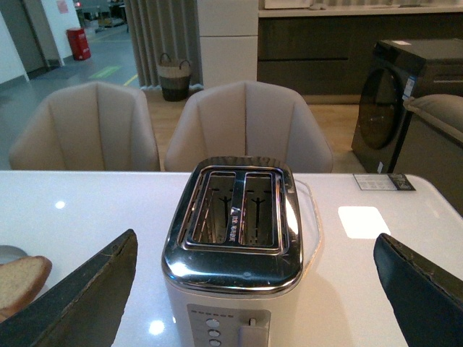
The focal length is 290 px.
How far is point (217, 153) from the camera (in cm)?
91.6
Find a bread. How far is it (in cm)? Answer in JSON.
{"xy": [23, 276], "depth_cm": 40.0}
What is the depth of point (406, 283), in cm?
8.3
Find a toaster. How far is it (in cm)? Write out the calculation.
Location: (232, 262)
Edge pixels: (163, 251), (304, 251)
Size in pixels = 304 - 163 = 141 px
Actual size ~ 14.9 cm
Depth = focal length * actual size / size in pixels = 290 * 14.9 / 141 = 30.6 cm
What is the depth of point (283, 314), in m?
0.292
